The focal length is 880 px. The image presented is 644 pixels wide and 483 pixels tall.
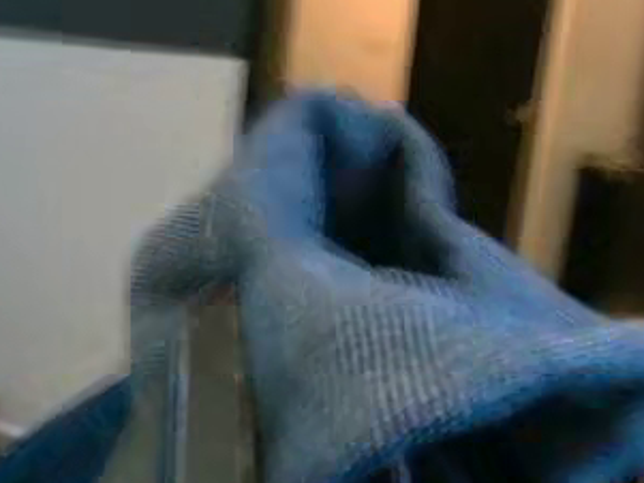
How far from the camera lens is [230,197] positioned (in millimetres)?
110

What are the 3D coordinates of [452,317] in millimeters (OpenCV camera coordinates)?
(11, 6, 76)

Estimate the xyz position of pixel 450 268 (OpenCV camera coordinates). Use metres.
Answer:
(0.015, 0.003, 0.107)

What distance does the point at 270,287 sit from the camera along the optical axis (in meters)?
0.087

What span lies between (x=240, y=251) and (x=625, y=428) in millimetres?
44

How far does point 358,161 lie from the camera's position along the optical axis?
0.127 metres

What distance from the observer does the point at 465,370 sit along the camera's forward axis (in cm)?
7.2

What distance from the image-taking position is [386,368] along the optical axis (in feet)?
0.238

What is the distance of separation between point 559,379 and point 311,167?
2.15 inches

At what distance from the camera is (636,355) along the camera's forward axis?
0.250 ft

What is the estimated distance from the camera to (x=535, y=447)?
86mm

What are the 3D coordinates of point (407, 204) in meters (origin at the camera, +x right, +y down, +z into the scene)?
(0.011, -0.005, 0.122)

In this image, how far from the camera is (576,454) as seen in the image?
0.269ft

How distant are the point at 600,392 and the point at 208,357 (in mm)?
34

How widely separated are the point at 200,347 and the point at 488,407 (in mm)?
26

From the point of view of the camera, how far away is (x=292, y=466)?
71 mm
